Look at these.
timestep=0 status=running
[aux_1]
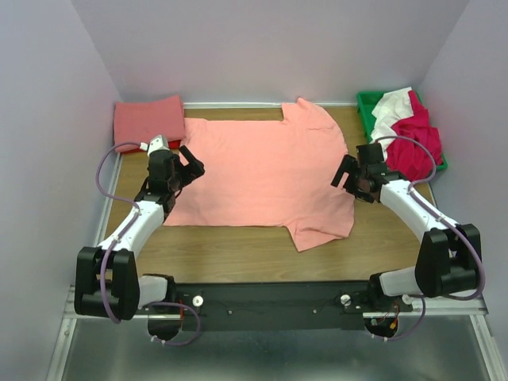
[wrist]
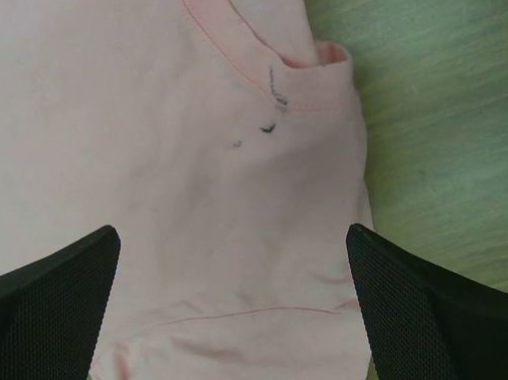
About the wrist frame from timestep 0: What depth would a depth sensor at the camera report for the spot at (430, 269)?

100 mm

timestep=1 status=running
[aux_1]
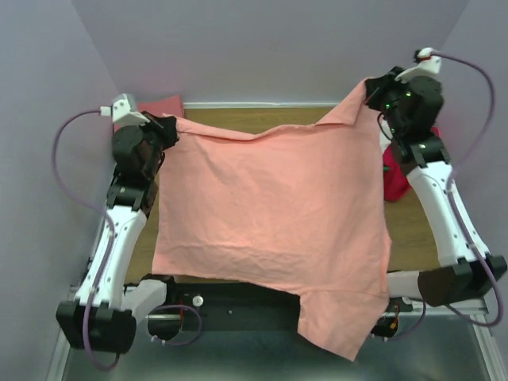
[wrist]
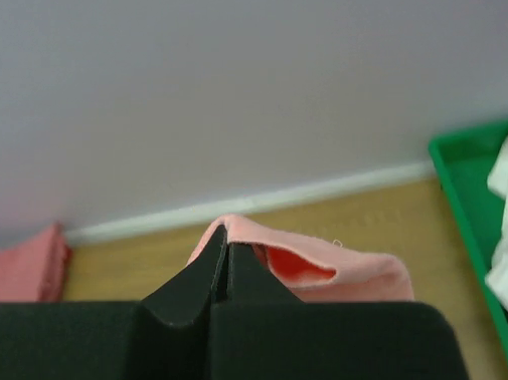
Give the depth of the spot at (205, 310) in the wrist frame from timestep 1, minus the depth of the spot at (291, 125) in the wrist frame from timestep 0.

-139 mm

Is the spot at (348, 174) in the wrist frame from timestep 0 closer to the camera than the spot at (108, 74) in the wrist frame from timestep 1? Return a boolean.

true

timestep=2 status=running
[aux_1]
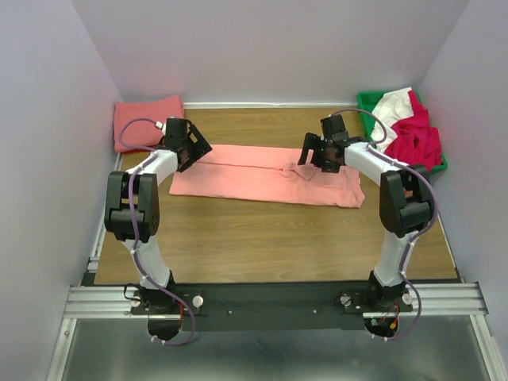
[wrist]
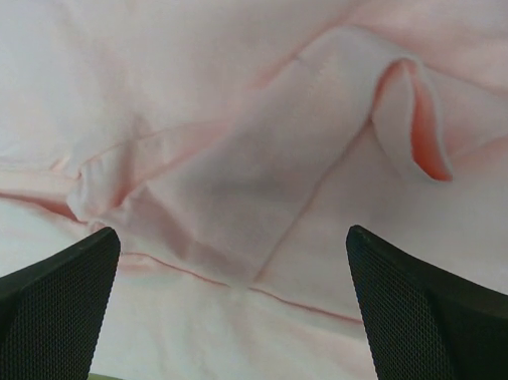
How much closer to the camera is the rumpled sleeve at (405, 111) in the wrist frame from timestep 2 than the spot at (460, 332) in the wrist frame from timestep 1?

316 mm

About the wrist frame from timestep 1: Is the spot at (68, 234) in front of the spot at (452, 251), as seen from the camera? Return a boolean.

false

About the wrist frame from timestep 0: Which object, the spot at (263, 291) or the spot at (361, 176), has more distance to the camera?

the spot at (263, 291)

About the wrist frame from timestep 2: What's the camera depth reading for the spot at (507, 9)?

135 mm

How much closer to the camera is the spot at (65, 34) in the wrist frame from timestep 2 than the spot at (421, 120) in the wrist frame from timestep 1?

374 mm

